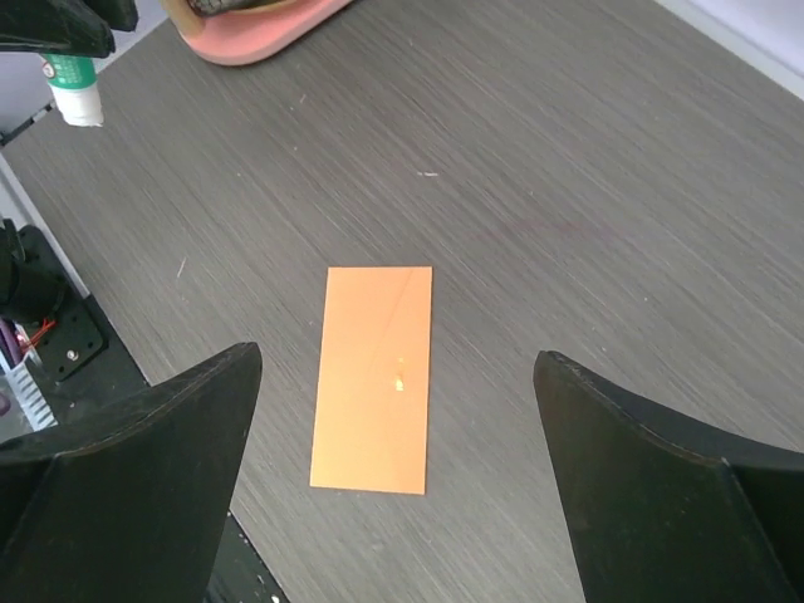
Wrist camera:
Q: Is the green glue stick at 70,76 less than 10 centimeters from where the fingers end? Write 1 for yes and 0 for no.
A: 0
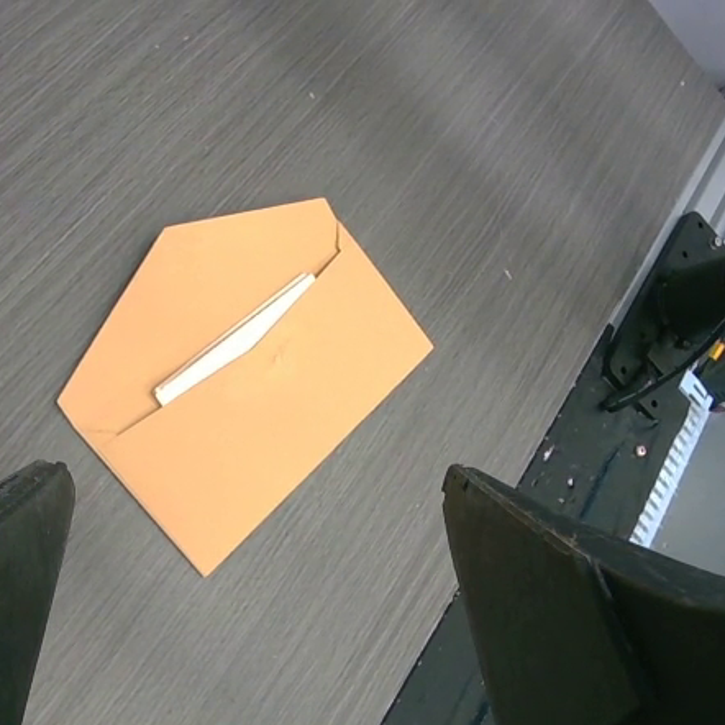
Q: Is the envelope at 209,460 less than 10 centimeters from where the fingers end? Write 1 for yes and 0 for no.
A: 0
